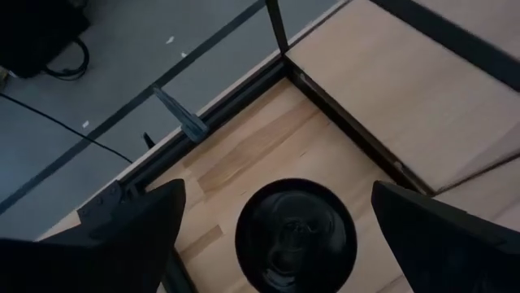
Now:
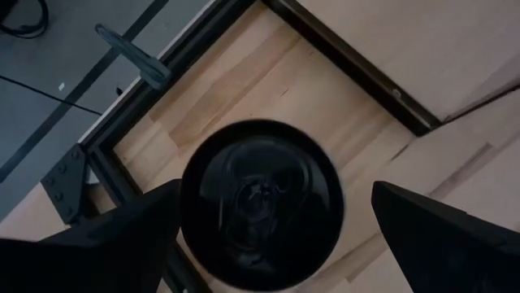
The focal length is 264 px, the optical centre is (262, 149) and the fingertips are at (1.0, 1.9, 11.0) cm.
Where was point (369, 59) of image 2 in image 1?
[375, 135]
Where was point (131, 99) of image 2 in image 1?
[169, 147]
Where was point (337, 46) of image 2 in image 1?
[350, 122]
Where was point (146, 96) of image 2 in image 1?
[184, 146]
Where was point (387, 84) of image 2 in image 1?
[391, 157]
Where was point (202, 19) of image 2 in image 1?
[241, 87]
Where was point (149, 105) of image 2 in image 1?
[184, 153]
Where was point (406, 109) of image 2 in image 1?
[406, 178]
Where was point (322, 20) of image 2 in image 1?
[337, 100]
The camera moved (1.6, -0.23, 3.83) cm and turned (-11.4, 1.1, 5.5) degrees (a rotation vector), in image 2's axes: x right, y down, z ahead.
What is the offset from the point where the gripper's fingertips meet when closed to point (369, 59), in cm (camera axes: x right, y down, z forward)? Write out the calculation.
Same point in image 1: (375, 135)
Lens distortion: small, but the parallax is too slight for a reliable depth
Estimated depth ≈ 19.3 cm
Right of the camera = (x - centre x) · depth / focal length = (369 - 262) · 19.3 / 264 = 7.8 cm
Down from the camera = (y - centre y) · depth / focal length = (59 - 149) · 19.3 / 264 = -6.6 cm
From the fingertips = (right, down, depth) - fingertips = (7.8, -6.6, 19.3) - (1.0, 1.9, 11.0) = (6.8, -8.5, 8.3) cm
Would closing now pinch that exact spot? no
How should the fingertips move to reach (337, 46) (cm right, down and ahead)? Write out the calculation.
Same point in image 1: (350, 122)
Lens distortion: small
Corrected for the turn = (350, 122) rotated by (11.4, -1.1, -5.5) degrees = (343, 59)
Disparity in y = 59 - 46 = 13 px
Pixels from centre = 59 - 149 = -90 px
Depth = (focal length · move down - pixels from centre · move ahead) / disparity = (264 · (-0.23) - (-90) · 3.83) / 13 = (-60.72 - (-344.7)) / 13 = 283.98 / 13 = 21.8 cm
Right of the camera = (x - centre x) · depth / focal length = (337 - 262) · 21.8 / 264 = 6.2 cm
Down from the camera = (y - centre y) · depth / focal length = (46 - 149) · 21.8 / 264 = -8.5 cm
From the fingertips = (right, down, depth) - fingertips = (6.2, -8.5, 21.8) - (1.0, 1.9, 11.0) = (5.2, -10.4, 10.8) cm
Would closing now pinch that exact spot? no
